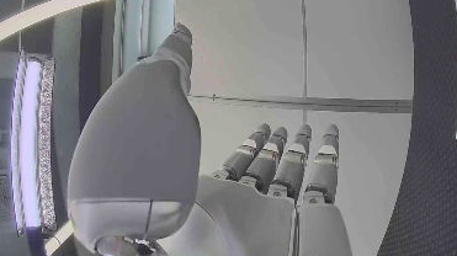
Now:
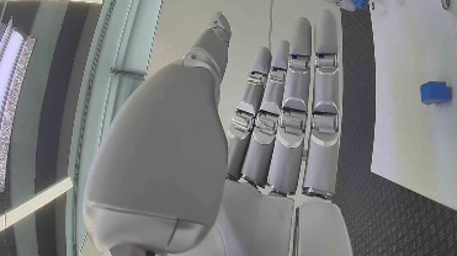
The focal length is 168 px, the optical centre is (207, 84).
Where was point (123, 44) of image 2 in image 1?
[145, 29]
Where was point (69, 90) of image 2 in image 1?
[101, 91]
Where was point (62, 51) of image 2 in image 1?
[86, 56]
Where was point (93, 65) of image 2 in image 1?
[119, 60]
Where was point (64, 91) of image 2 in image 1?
[97, 93]
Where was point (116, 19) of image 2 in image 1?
[132, 6]
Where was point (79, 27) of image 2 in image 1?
[97, 27]
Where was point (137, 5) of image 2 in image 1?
out of view
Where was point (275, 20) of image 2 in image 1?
out of view
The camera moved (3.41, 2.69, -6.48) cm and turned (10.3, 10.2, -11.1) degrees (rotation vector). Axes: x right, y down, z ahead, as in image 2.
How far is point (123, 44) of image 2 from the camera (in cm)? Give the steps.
Match in image 1: (145, 29)
Lens distortion: too large to triangulate
Depth by eye ≈ 184.0 cm
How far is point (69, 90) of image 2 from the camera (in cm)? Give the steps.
Match in image 1: (101, 91)
Lens distortion: too large to triangulate
Depth by eye ≈ 147.3 cm
